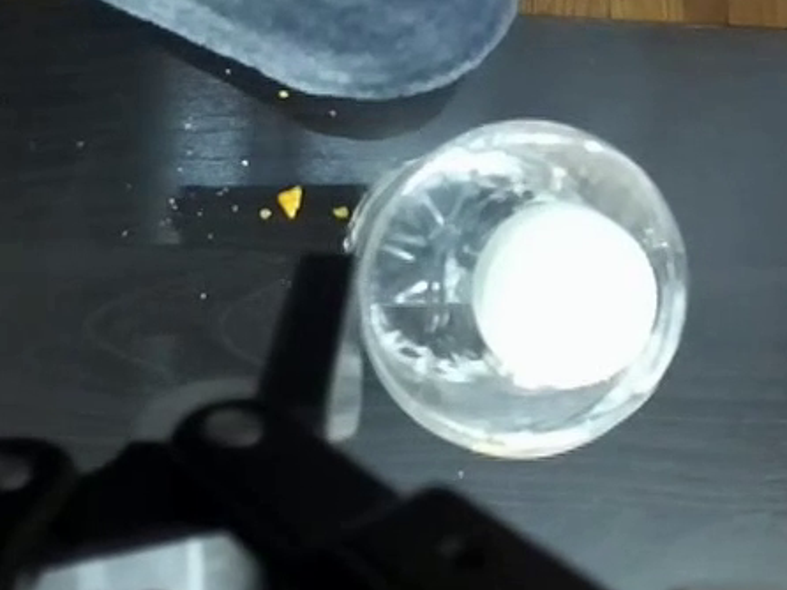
Question: Would you mind estimating how wide the white cap is?
Answer: About 30 mm

Question: the depth at the white cap?
Answer: About 209 mm

